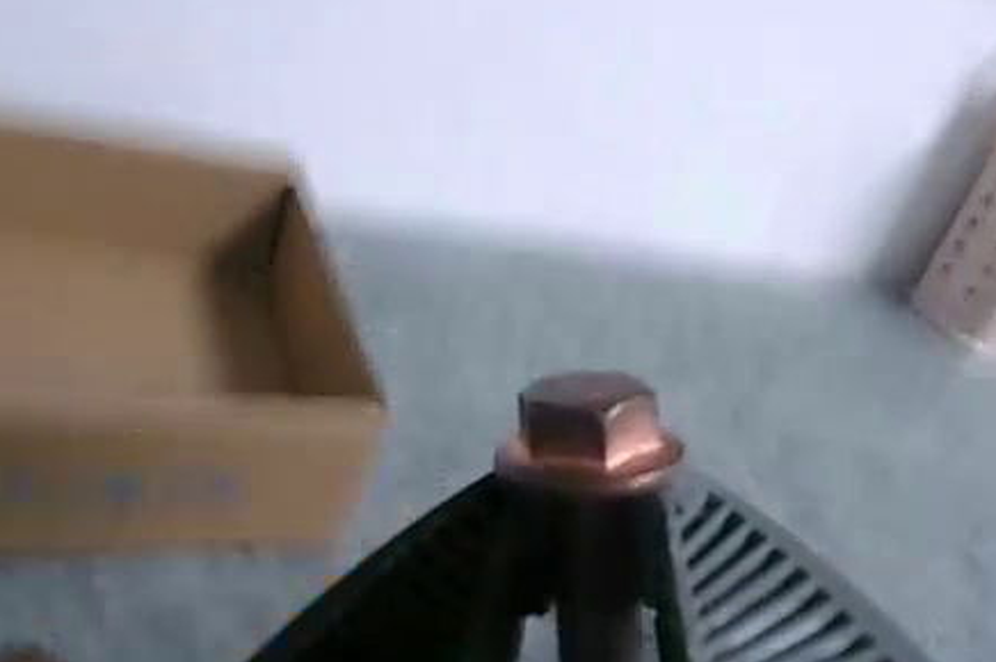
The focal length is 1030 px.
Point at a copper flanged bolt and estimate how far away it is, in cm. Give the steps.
Position in the image: (595, 439)
Edge pixels: (519, 433), (670, 433)
Span in pixels = 670 − 519 = 151 px
Physical span ≈ 1.8 cm
Distance = focal length × physical span / span in pixels = 1030 × 1.8 / 151 = 12.3 cm
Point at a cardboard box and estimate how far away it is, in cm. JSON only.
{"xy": [126, 366], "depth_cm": 32.1}
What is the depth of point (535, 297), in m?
0.464
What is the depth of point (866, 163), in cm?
60.4
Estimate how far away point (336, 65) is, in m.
0.431
